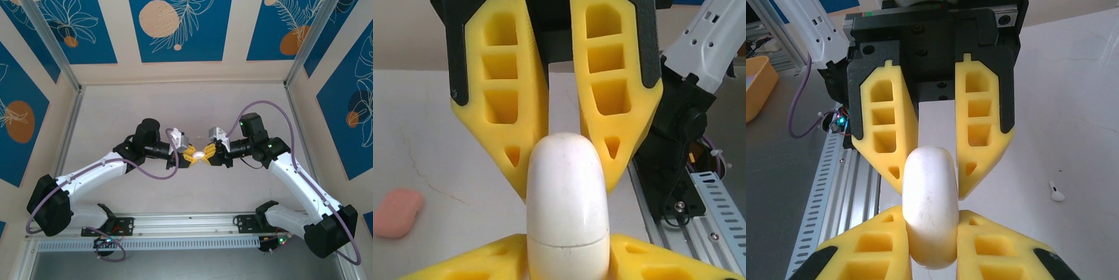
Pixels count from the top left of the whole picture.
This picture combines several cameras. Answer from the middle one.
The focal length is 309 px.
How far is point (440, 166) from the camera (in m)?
0.423
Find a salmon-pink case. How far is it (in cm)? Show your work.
Pixel: (396, 213)
Edges: (384, 237), (408, 189)
Size in pixels = sqrt((408 - 384)^2 + (237 - 189)^2) = 54 px
Physical size: about 5.8 cm
Distance from the camera = focal length * physical size / size in pixels = 309 * 5.8 / 54 = 33.2 cm
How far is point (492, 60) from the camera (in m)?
0.096
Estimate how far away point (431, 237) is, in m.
0.344
